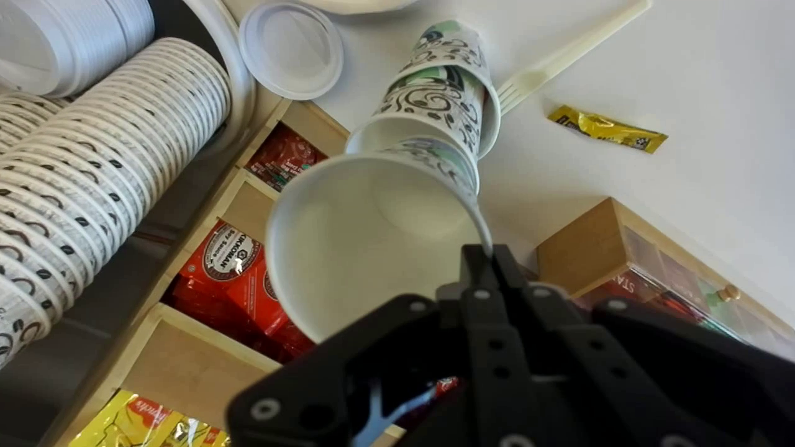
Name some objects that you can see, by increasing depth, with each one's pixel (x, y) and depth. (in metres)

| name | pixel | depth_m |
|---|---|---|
| yellow mustard packet | [128, 419] | 0.246 |
| white plate | [43, 251] | 0.261 |
| white plate | [46, 295] | 0.261 |
| wooden compartment organizer | [169, 357] | 0.264 |
| white plate | [40, 213] | 0.267 |
| white plate | [43, 183] | 0.276 |
| white plate | [77, 154] | 0.299 |
| white plate | [114, 202] | 0.307 |
| white plate | [113, 150] | 0.316 |
| white plate | [135, 151] | 0.329 |
| white plate | [136, 127] | 0.336 |
| white plate | [167, 146] | 0.357 |
| white plate | [169, 124] | 0.362 |
| white plate | [141, 66] | 0.374 |
| white plastic fork | [523, 84] | 0.411 |
| white plastic lid | [294, 50] | 0.416 |
| yellow mustard packet | [595, 126] | 0.422 |
| wooden box | [609, 251] | 0.455 |

